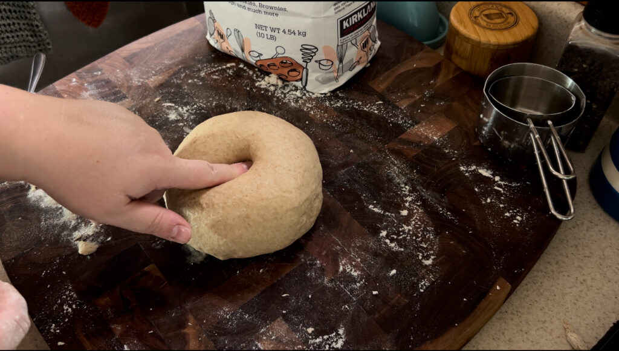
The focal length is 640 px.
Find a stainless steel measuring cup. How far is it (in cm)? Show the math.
Position in the image: (531, 120)
Edges: (510, 64), (569, 219)
Span in pixels = √((569 − 510)² + (219 − 64)²) = 166 px
Physical span ≈ 14.0 cm
Depth = focal length × physical span ÷ span in pixels = 640 × 14.0 ÷ 166 = 54.0 cm
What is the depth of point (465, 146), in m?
0.561
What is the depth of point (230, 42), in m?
0.628
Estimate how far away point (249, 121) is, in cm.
52.1
